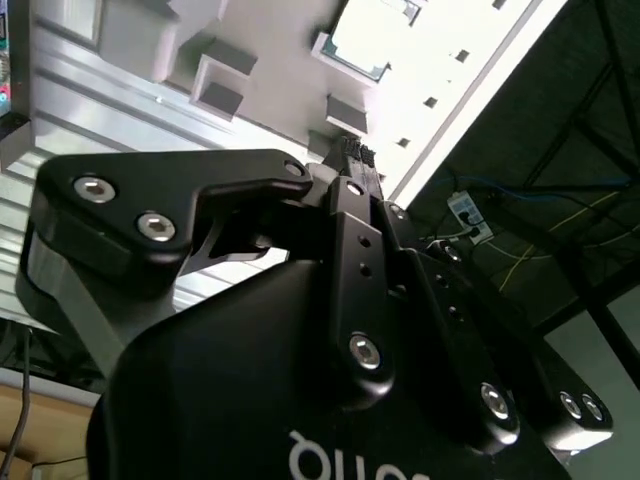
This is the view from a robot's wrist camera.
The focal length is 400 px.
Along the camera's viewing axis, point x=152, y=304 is 0.076 metres out.
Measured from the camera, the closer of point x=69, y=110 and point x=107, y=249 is point x=107, y=249.
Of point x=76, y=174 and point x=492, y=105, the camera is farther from point x=492, y=105.
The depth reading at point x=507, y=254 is 1.452 metres.
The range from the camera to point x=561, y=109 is 1.123 metres.
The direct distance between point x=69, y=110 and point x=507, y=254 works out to 1.450 metres.
